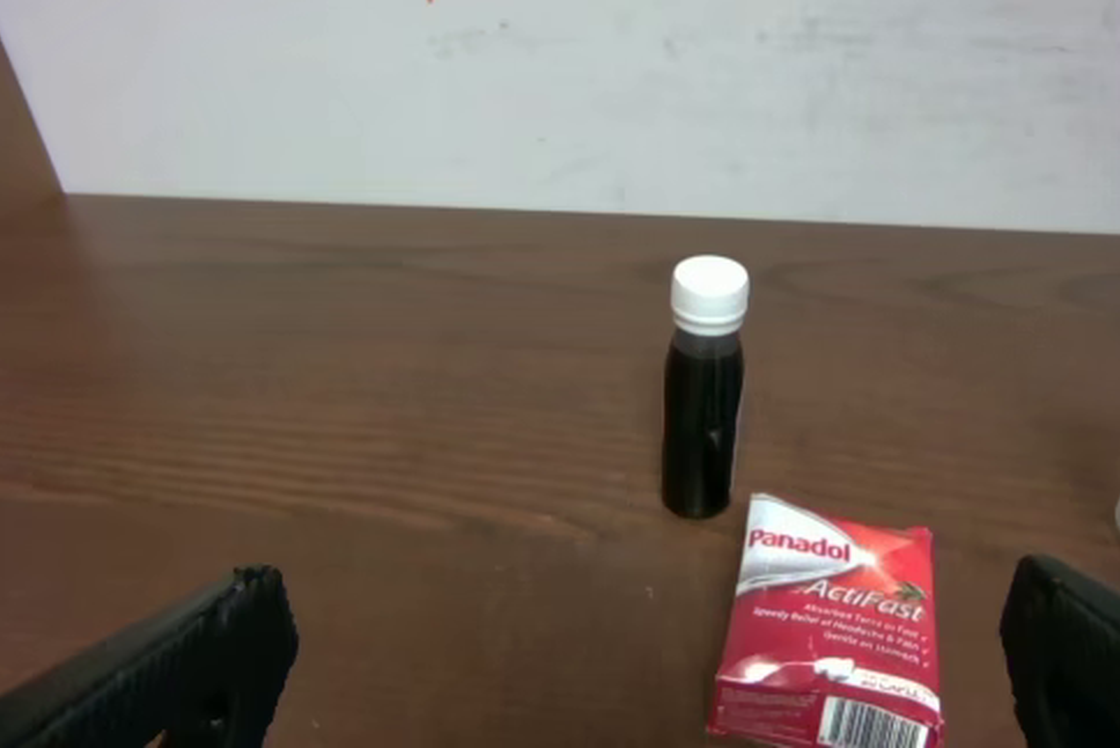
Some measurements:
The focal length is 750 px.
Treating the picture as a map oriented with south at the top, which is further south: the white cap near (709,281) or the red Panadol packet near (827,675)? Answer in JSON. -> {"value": "the white cap"}
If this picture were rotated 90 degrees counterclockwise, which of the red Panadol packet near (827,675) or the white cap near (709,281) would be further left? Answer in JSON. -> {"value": "the white cap"}
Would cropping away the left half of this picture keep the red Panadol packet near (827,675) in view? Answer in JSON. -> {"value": "yes"}
